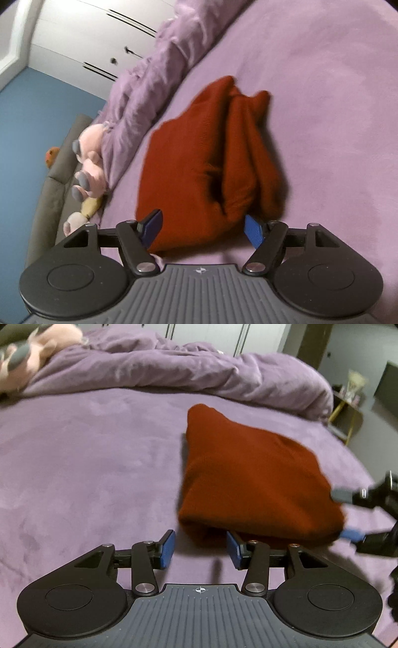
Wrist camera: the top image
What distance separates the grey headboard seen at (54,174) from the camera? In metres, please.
1.29
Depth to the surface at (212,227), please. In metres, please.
0.15
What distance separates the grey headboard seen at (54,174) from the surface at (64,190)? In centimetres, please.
18
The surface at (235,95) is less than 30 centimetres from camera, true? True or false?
True.
